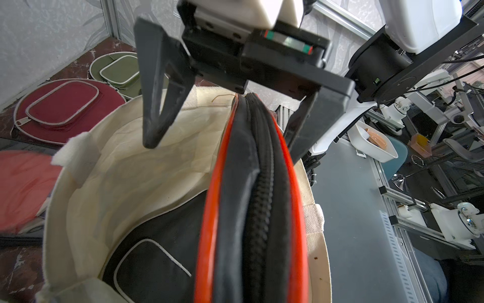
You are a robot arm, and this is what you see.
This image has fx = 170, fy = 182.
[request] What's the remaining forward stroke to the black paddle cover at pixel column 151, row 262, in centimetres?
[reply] 13.1 centimetres.
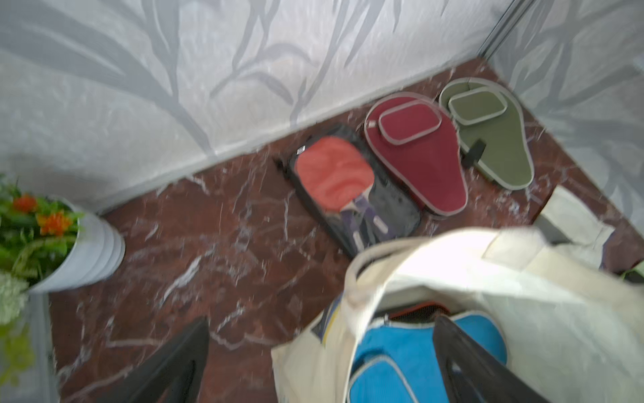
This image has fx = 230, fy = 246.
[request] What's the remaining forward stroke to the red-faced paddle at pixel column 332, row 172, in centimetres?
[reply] 38.5 centimetres.
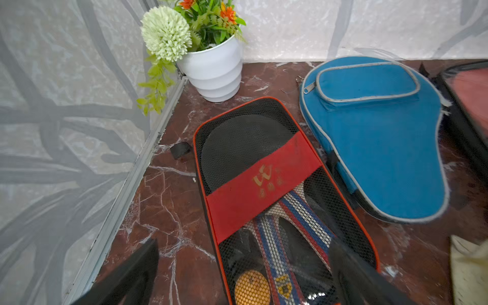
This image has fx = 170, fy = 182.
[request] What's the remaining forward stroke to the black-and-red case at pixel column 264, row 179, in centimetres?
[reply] 13.0 centimetres.
